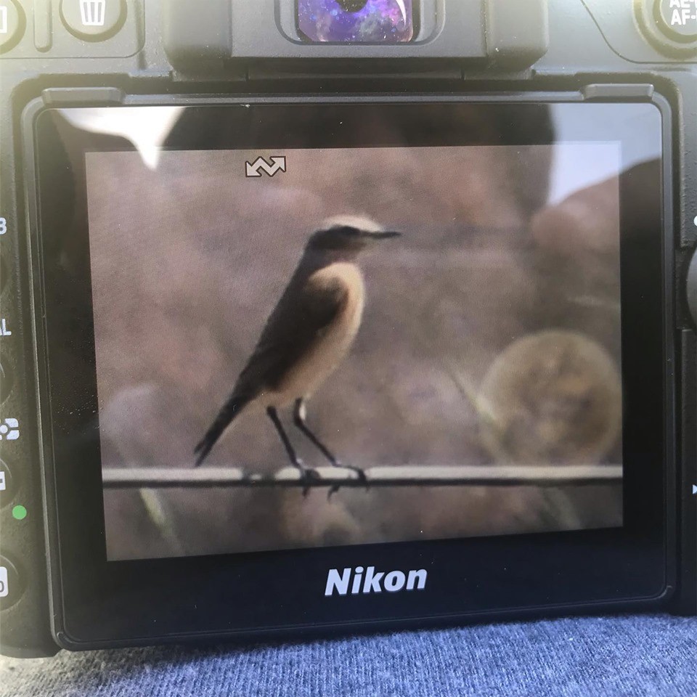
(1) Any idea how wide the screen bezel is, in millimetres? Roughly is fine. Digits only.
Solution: 77
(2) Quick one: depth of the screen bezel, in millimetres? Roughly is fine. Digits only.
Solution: 121
